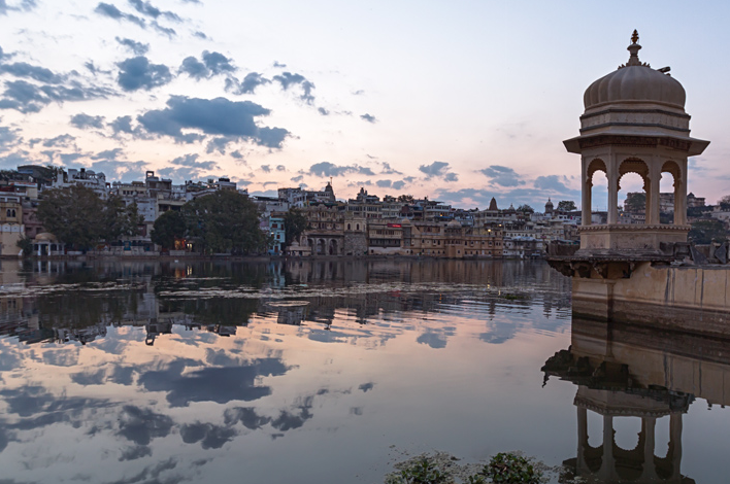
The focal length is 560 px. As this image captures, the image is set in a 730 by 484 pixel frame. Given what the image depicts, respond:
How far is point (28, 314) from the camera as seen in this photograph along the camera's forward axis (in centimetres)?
2233

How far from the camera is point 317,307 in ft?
87.5

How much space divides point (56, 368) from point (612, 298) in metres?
17.8

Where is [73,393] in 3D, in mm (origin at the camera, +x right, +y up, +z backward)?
(-5525, -2913, -11167)

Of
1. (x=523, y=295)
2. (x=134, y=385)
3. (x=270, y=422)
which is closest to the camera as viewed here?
(x=270, y=422)

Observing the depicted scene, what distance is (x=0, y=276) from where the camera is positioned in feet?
146

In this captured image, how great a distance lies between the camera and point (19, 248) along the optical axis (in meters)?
81.8

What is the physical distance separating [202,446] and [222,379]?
407 cm

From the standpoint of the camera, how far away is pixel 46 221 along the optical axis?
81.1 metres

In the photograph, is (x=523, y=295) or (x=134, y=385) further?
(x=523, y=295)

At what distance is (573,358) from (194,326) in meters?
12.5

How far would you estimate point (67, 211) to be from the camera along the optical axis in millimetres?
81778

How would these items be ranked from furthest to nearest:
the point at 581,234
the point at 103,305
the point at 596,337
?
1. the point at 103,305
2. the point at 581,234
3. the point at 596,337

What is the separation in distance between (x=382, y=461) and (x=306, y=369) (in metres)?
5.90

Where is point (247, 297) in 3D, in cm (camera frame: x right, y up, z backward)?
(-630, -303, -3125)

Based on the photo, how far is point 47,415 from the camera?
386 inches

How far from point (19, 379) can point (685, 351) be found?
16623mm

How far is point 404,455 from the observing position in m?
7.99

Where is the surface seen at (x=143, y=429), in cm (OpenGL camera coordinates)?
(-344, -296, -909)

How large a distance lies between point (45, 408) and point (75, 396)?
0.75 meters

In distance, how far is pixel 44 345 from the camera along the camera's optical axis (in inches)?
634

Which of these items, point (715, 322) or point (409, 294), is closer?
point (715, 322)

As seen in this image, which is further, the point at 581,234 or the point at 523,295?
the point at 523,295
